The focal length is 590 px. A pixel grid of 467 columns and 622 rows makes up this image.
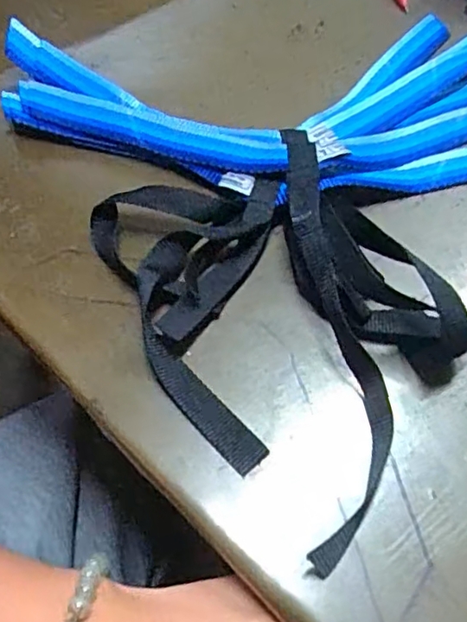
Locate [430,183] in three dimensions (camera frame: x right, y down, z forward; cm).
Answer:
(11.6, -7.6, 34.1)

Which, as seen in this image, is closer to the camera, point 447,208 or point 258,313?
point 258,313

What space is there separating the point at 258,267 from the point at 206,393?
7.5 cm

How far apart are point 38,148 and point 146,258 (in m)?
0.129

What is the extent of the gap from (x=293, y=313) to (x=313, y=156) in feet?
0.305

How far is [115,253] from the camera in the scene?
1.072ft

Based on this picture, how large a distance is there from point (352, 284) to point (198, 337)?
0.267 ft

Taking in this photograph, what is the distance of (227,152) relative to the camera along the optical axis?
0.342m

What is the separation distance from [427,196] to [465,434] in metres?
0.144

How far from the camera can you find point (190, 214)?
325 mm

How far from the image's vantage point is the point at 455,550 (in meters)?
0.239

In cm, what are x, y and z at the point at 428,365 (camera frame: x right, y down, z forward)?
(9.4, 2.7, 28.1)

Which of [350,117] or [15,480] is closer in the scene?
[350,117]

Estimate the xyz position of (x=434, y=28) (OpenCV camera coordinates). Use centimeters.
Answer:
(14.5, -20.5, 41.4)

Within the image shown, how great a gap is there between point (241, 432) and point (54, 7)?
25.99 inches

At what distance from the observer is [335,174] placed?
31.9cm

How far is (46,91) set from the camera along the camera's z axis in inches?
15.30

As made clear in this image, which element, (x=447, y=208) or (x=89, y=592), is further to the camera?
(x=447, y=208)

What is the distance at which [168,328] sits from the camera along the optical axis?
30.0 cm

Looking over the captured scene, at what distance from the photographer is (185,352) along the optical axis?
29.6 cm

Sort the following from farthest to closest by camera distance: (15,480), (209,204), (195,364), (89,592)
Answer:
(15,480) > (209,204) > (195,364) > (89,592)

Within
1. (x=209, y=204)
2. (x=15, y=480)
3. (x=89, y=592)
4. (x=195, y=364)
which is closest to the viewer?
(x=89, y=592)

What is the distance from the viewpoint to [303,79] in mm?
502
